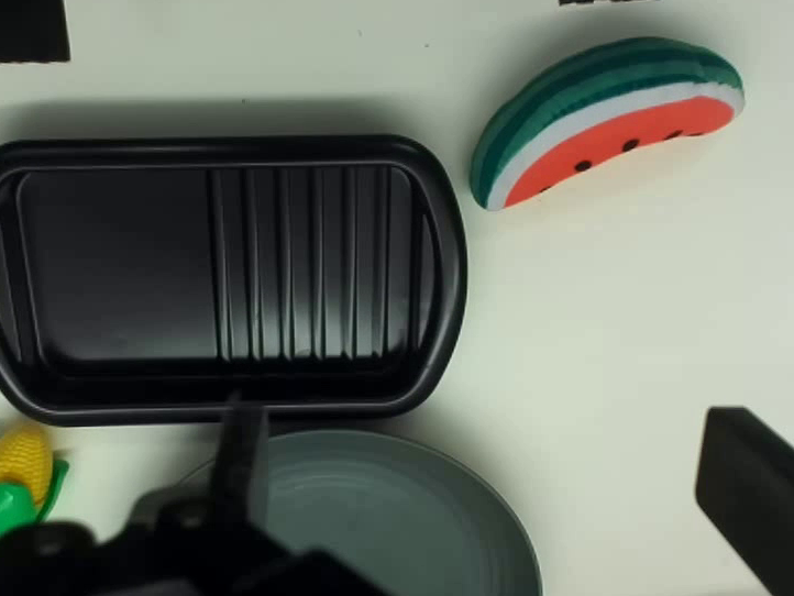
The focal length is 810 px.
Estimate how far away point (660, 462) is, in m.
0.489
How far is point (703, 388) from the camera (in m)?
0.471
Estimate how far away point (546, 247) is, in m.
0.437
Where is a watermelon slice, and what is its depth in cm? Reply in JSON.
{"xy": [646, 90], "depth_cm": 36.8}
